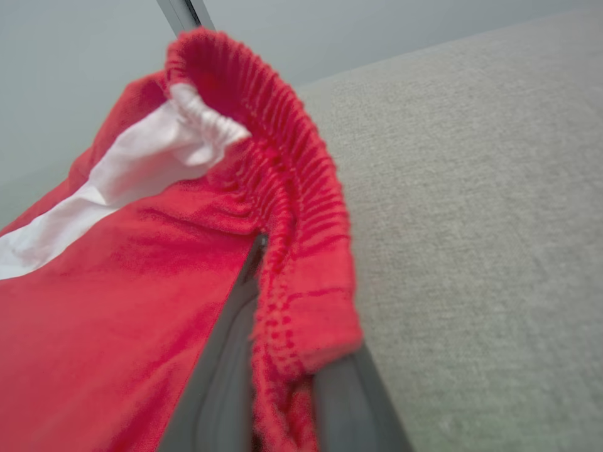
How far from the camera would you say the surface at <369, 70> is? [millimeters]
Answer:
Close to 251 mm.
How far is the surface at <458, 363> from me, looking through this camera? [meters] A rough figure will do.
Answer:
Somewhere near 0.09 m.
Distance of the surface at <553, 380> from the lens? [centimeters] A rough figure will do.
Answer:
About 9 cm from the camera.
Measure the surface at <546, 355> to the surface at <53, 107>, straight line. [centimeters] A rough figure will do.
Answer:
It's about 78 cm.
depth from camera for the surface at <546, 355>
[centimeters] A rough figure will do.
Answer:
Depth: 9 cm.
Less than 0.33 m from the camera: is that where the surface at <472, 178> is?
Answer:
yes
